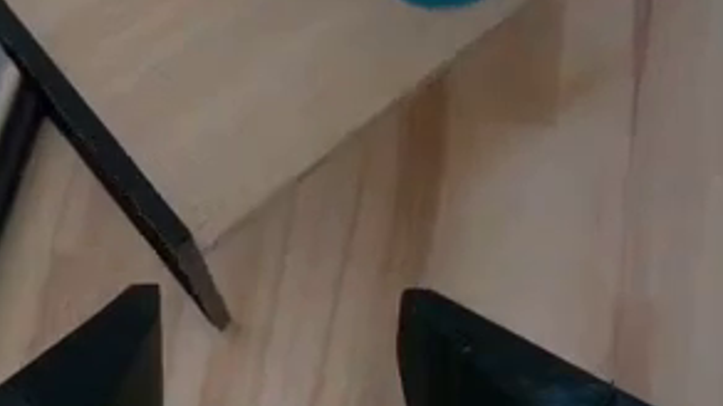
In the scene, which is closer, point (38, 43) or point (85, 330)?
point (85, 330)

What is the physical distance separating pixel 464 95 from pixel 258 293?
0.19 meters

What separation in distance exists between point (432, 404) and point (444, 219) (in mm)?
426

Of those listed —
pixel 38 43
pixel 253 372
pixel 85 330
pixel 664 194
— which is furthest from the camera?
pixel 664 194

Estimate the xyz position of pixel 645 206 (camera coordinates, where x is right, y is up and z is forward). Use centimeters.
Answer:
(17.1, -0.2, 53.1)

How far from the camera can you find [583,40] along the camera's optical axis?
57.2cm

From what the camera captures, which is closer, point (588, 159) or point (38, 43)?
point (38, 43)

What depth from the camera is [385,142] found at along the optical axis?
538 mm

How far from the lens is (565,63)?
56.5cm

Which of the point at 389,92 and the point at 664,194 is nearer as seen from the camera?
the point at 389,92

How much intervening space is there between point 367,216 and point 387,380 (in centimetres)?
10.3

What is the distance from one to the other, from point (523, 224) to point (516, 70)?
0.11 meters

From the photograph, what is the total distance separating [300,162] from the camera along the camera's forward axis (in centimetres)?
37.2

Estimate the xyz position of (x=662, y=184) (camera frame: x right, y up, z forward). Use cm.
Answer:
(18.3, 1.2, 53.7)

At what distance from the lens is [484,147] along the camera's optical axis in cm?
54.0

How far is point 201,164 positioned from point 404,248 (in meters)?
0.18

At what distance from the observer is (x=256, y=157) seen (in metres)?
0.37

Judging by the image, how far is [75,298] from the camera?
1.602ft

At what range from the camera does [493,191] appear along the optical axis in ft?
1.74

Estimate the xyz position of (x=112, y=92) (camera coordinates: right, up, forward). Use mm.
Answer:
(-122, 54, 380)

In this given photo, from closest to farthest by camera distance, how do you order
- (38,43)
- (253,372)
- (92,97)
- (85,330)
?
1. (85,330)
2. (38,43)
3. (92,97)
4. (253,372)

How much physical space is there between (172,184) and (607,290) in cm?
28.1

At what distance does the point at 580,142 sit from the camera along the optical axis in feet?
1.79
